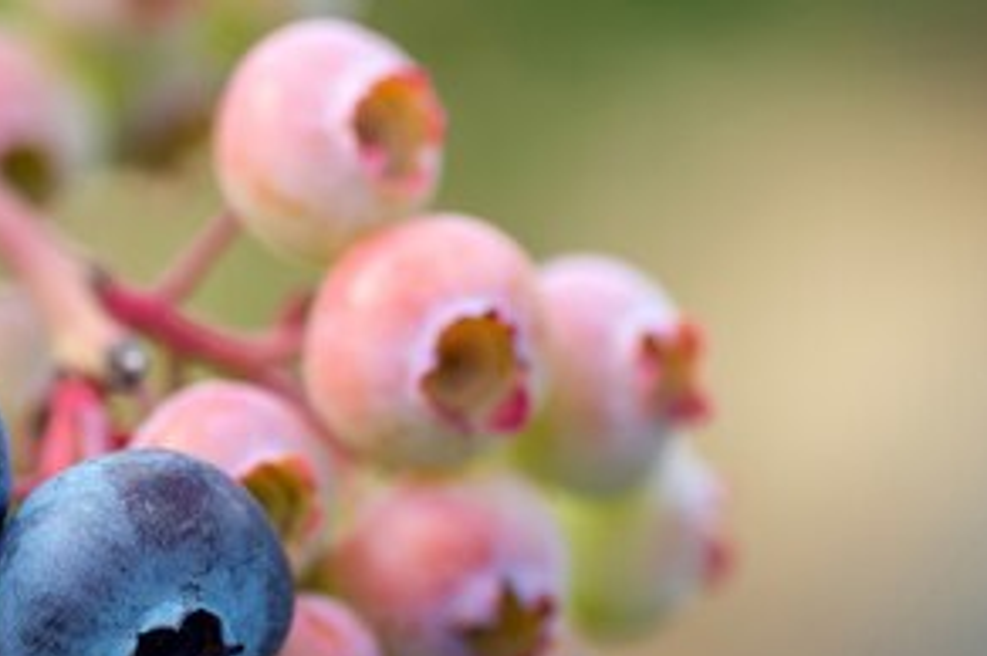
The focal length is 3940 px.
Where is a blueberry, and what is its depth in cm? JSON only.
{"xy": [136, 596], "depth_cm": 18.0}
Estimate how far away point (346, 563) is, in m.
0.210
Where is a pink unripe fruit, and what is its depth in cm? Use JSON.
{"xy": [427, 343], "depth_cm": 20.2}
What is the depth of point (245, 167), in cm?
21.5
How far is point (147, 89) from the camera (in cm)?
25.1
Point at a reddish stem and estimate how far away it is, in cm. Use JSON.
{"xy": [201, 336], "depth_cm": 21.4}
